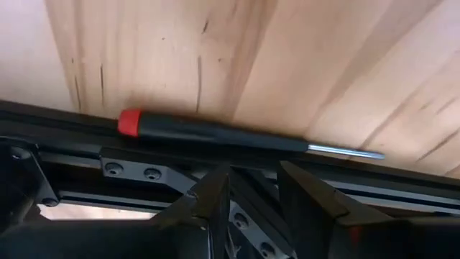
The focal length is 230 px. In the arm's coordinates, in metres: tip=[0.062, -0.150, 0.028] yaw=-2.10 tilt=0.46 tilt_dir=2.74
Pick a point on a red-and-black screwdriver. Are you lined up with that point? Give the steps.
Red-and-black screwdriver: pixel (209, 131)
Going straight down, the gripper lands at: (246, 124)
Gap right in the picture ≈ -0.021 m
Gap up in the picture ≈ 0.000 m
Picture right, in the arm's axes = (cos(yaw), sin(yaw)) = (cos(-2.10), sin(-2.10)) = (-0.505, -0.863)
Picture up, in the arm's axes = (-sin(yaw), cos(yaw)) = (0.863, -0.505)
Move = gap right * picture right + gap up * picture up = -0.021 * (-0.505, -0.863) + 0.000 * (0.863, -0.505) = (0.011, 0.018) m
New position = tip + move = (0.062, -0.150) + (0.011, 0.018) = (0.073, -0.132) m
Distance to move = sqrt(0.011^2 + 0.018^2) = 0.021 m
Lined up (within 0.02 m)? 0.021 >= 0.02, so no
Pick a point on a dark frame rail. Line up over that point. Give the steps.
Dark frame rail: pixel (50, 129)
Going straight down, the gripper lands at: (246, 124)
Gap right in the picture ≈ -0.101 m
Gap up in the picture ≈ 0.009 m (measured parallel to the ground, though from here the point appears below the landing spot)
Picture right, in the arm's axes = (cos(yaw), sin(yaw)) = (cos(-2.10), sin(-2.10)) = (-0.505, -0.863)
Picture up, in the arm's axes = (-sin(yaw), cos(yaw)) = (0.863, -0.505)
Move = gap right * picture right + gap up * picture up = -0.101 * (-0.505, -0.863) + 0.009 * (0.863, -0.505) = (0.059, 0.083) m
New position = tip + move = (0.062, -0.150) + (0.059, 0.083) = (0.121, -0.067) m
Distance to move = sqrt(0.059^2 + 0.083^2) = 0.102 m
Lined up already (within 0.02 m)? 0.102 >= 0.02, so no
